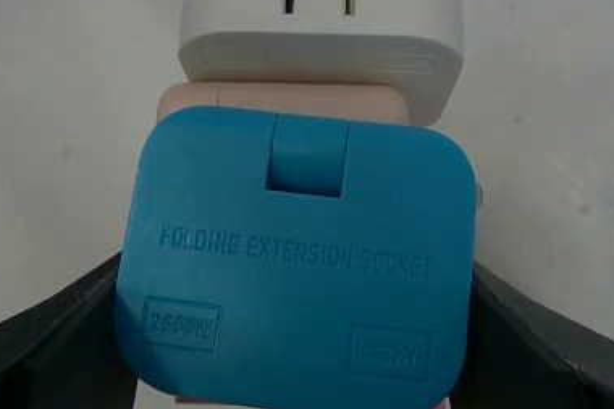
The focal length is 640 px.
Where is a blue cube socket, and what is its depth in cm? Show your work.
Pixel: (294, 278)
Edges: (125, 247), (469, 283)
Apparent size = √((469 − 125)² + (283 − 247)²) = 346 px
Physical size ≈ 6.3 cm
Depth = focal length × physical size / apparent size = 640 × 6.3 / 346 = 11.7 cm
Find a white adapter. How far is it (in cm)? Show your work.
Pixel: (280, 25)
Edges: (185, 3), (461, 56)
Apparent size = √((461 − 185)² + (56 − 3)²) = 281 px
Physical size ≈ 6.0 cm
Depth = focal length × physical size / apparent size = 640 × 6.0 / 281 = 13.7 cm
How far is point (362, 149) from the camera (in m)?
0.12
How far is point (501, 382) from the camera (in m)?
0.10
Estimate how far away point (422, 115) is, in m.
0.16
